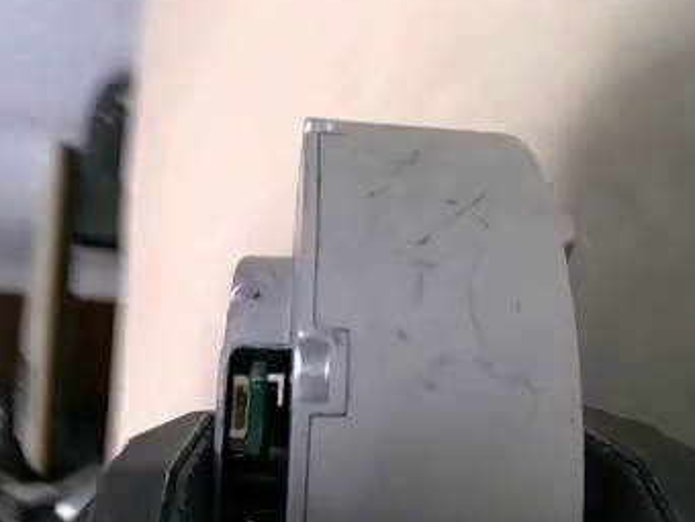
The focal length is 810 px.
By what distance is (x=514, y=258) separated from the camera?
8.5 cm

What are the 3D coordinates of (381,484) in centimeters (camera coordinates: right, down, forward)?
(0.3, 2.0, 7.3)

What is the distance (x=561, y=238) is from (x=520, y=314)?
0.038 ft

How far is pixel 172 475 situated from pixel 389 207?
37 millimetres

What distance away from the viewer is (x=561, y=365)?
7.8cm

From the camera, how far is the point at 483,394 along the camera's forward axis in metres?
0.076

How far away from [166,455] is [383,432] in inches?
0.89

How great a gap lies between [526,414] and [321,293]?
0.023 m

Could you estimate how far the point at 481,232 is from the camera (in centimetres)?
8.8

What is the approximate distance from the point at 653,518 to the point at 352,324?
32 mm

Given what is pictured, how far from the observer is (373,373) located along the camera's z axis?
7.6 cm

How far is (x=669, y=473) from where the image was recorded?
0.248 feet

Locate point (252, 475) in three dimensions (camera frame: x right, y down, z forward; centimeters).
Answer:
(-1.0, 2.3, 8.3)

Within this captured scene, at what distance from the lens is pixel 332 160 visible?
0.096 metres

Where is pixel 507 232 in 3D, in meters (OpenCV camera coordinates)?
(0.017, -0.003, 0.088)

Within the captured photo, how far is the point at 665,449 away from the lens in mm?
80

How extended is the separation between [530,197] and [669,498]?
35 mm

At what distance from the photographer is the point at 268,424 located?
84 mm
